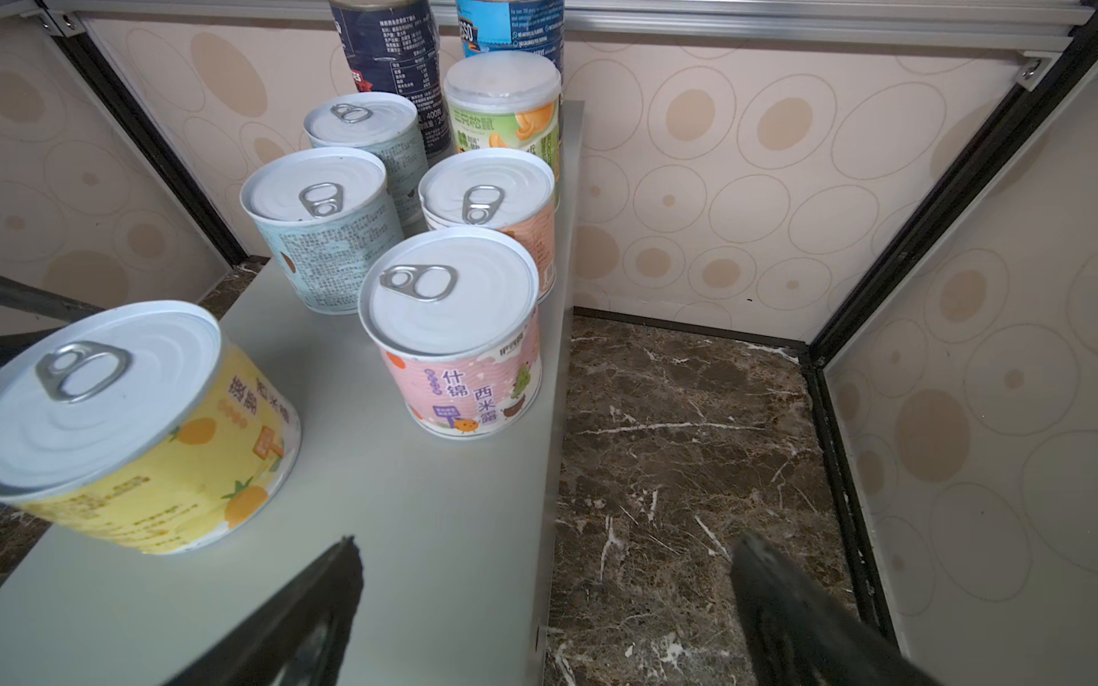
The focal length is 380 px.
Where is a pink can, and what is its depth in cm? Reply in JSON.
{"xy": [458, 332], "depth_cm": 14.8}
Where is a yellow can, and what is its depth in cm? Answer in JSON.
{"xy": [136, 427], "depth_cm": 12.2}
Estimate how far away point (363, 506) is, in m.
0.166
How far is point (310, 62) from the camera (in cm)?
52.9
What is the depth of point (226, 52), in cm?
54.5
